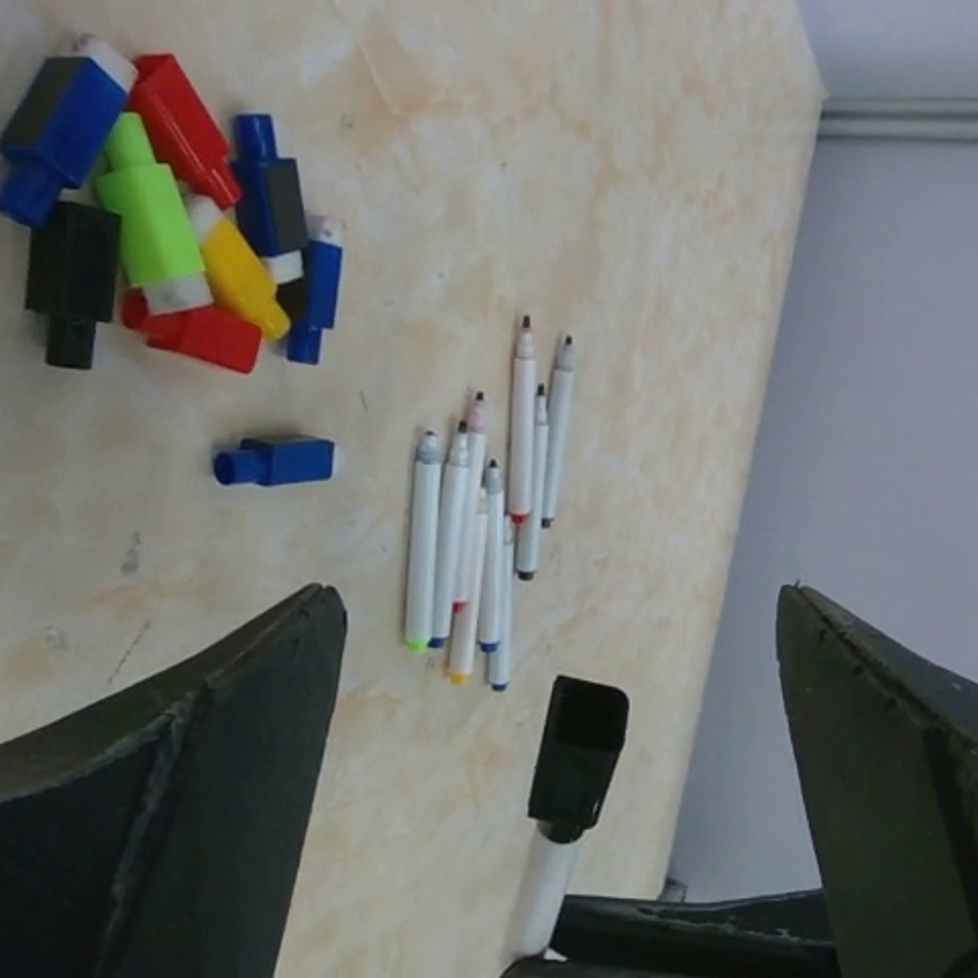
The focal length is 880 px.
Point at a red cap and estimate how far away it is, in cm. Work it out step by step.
Pixel: (190, 143)
Opposite edges: (155, 151), (210, 116)
Span in pixels = √((210 - 155)² + (151 - 116)²) = 65 px
Actual span ≈ 1.5 cm
Distance from the camera = focal length · actual span / span in pixels = 880 · 1.5 / 65 = 20.3 cm
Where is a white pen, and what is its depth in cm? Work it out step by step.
Pixel: (424, 477)
Opposite edges: (417, 653), (429, 431)
Span in pixels = √((429 - 417)² + (653 - 431)²) = 222 px
Actual span ≈ 8.3 cm
Distance from the camera = focal length · actual span / span in pixels = 880 · 8.3 / 222 = 32.9 cm
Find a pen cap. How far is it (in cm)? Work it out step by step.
Pixel: (587, 703)
Opposite edges: (538, 753), (612, 770)
Span in pixels = √((612 - 538)² + (770 - 753)²) = 76 px
Actual span ≈ 1.2 cm
Distance from the camera = focal length · actual span / span in pixels = 880 · 1.2 / 76 = 13.9 cm
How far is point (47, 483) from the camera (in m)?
0.192
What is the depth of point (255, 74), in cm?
22.0
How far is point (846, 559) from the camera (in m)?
0.772
